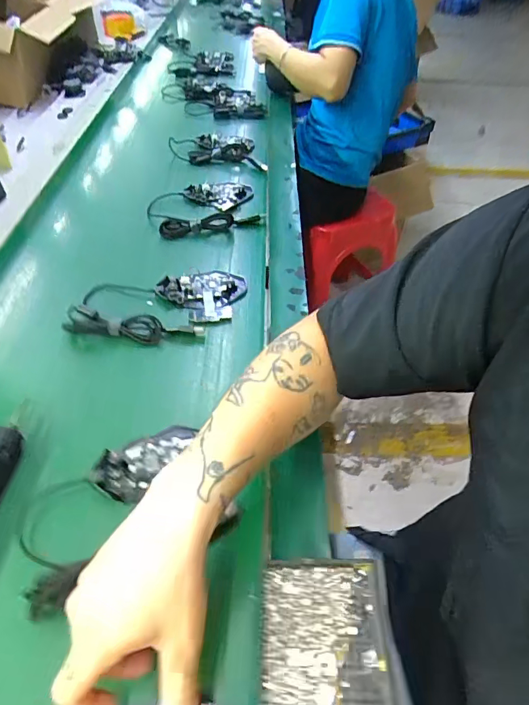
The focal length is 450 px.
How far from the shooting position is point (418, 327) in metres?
0.30

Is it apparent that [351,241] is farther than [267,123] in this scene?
Yes

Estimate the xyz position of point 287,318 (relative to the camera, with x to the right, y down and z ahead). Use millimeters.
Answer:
(30, -44, 590)

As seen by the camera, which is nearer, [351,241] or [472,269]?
[472,269]

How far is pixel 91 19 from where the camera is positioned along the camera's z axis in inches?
55.98

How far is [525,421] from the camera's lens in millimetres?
233

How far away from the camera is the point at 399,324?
0.32 m

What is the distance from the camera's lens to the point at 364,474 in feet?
4.22

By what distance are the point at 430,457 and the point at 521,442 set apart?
46.11 inches

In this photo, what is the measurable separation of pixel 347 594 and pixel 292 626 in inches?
1.91

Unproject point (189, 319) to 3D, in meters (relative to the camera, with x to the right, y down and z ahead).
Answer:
(-0.096, -0.042, 0.578)

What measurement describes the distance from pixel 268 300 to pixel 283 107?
0.77 m

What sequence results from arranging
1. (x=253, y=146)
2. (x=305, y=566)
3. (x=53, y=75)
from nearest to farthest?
1. (x=305, y=566)
2. (x=253, y=146)
3. (x=53, y=75)

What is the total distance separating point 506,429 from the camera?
0.806 ft

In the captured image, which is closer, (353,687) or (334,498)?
(353,687)

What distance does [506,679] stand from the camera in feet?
0.93

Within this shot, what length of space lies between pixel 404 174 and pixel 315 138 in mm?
851

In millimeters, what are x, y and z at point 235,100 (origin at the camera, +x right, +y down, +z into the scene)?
(-75, -662, 1185)

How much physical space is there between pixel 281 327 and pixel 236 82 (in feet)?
3.28

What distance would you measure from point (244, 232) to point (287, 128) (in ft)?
1.52

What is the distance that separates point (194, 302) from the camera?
596mm

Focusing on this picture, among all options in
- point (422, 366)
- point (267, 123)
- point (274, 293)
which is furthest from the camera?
point (267, 123)

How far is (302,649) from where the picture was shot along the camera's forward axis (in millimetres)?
321
